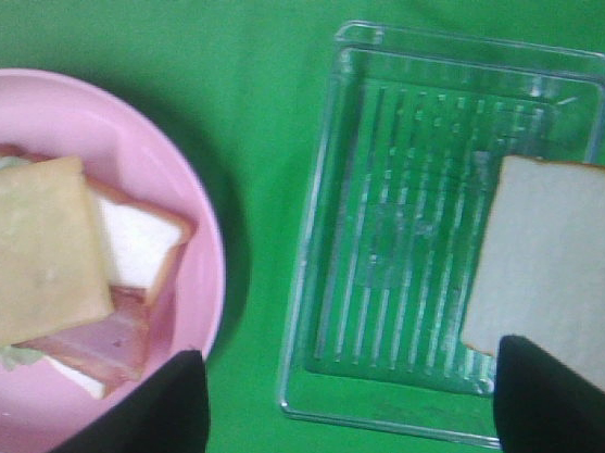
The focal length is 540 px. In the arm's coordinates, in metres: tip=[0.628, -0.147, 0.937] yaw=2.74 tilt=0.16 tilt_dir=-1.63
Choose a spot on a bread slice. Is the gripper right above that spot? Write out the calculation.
Bread slice: at (581, 260)
Where the gripper would land: (352, 222)
Gap right in the picture ≈ 0.090 m
Gap up in the picture ≈ 0.005 m, ignoring height (the point only appears below the landing spot because of the viewpoint)
Picture right, in the arm's axes = (cos(yaw), sin(yaw)) = (cos(2.74), sin(2.74)) = (-0.920, 0.391)
Picture up, in the arm's axes = (-sin(yaw), cos(yaw)) = (-0.391, -0.920)
Move = gap right · picture right + gap up · picture up = 0.090 · (-0.920, 0.391) + 0.005 · (-0.391, -0.920) = (-0.085, 0.031) m
New position = tip + move = (0.628, -0.147) + (-0.085, 0.031) = (0.543, -0.116) m
Distance to move = √((-0.085)² + 0.031²) = 0.090 m
Lined up (within 0.02 m)? 0.090 ≥ 0.02, so no
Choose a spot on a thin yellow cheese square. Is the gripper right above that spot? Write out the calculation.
Thin yellow cheese square: at (50, 279)
Where the gripper would land: (352, 222)
Gap right in the picture ≈ -0.162 m
Gap up in the picture ≈ -0.028 m
Picture right, in the arm's axes = (cos(yaw), sin(yaw)) = (cos(2.74), sin(2.74)) = (-0.920, 0.391)
Picture up, in the arm's axes = (-sin(yaw), cos(yaw)) = (-0.391, -0.920)
Move = gap right · picture right + gap up · picture up = -0.162 · (-0.920, 0.391) + (-0.028) · (-0.391, -0.920) = (0.160, -0.038) m
New position = tip + move = (0.628, -0.147) + (0.160, -0.038) = (0.788, -0.185) m
Distance to move = √(0.160² + (-0.038)²) = 0.164 m
Lined up (within 0.02 m)? 0.164 ≥ 0.02, so no
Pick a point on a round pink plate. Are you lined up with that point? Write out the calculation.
Round pink plate: at (48, 113)
Where the gripper would land: (352, 222)
Gap right in the picture ≈ -0.168 m
Gap up in the picture ≈ 0.059 m
Picture right, in the arm's axes = (cos(yaw), sin(yaw)) = (cos(2.74), sin(2.74)) = (-0.920, 0.391)
Picture up, in the arm's axes = (-sin(yaw), cos(yaw)) = (-0.391, -0.920)
Move = gap right · picture right + gap up · picture up = -0.168 · (-0.920, 0.391) + 0.059 · (-0.391, -0.920) = (0.131, -0.120) m
New position = tip + move = (0.628, -0.147) + (0.131, -0.120) = (0.759, -0.267) m
Distance to move = √(0.131² + (-0.120)²) = 0.178 m
Lined up (within 0.02 m)? 0.178 ≥ 0.02, so no
